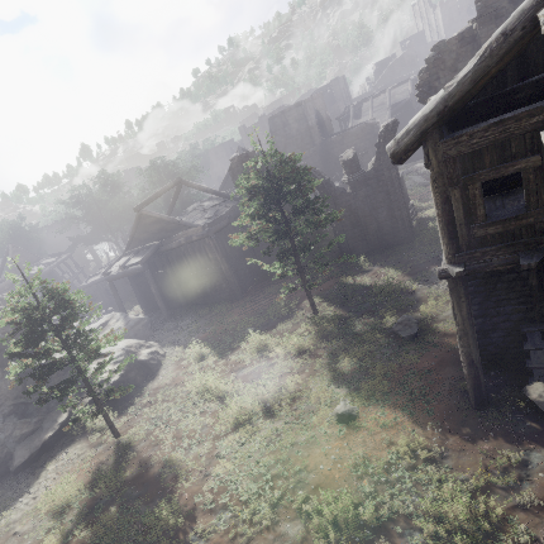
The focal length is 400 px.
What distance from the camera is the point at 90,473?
14.0m

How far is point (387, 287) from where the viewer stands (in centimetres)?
2043

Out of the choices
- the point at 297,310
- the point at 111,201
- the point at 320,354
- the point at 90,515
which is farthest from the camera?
the point at 111,201

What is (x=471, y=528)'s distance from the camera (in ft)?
27.5

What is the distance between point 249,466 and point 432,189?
922 cm

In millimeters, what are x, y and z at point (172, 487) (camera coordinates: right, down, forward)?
(-3239, 7044, 12161)

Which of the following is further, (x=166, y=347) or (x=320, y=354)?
(x=166, y=347)

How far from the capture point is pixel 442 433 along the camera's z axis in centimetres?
1133

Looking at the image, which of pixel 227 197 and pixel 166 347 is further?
pixel 227 197

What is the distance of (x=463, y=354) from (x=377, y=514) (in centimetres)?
472

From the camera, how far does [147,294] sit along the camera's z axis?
31.5m

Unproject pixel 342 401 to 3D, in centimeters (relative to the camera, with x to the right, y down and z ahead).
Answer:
(231, 441, 1359)

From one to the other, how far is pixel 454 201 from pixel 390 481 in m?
6.98

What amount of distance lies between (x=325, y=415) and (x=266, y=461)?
101 inches

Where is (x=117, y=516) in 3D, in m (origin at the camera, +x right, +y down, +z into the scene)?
(-4.94, 7.82, 11.58)

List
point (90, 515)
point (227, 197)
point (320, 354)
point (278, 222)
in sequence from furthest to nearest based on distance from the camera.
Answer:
point (227, 197), point (278, 222), point (320, 354), point (90, 515)

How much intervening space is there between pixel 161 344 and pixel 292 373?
434 inches

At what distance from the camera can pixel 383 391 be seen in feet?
44.8

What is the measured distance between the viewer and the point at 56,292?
14.4 metres

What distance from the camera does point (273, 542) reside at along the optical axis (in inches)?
370

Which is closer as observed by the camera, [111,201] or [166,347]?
[166,347]

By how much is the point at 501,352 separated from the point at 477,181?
20.8ft

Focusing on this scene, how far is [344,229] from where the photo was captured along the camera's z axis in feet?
89.2
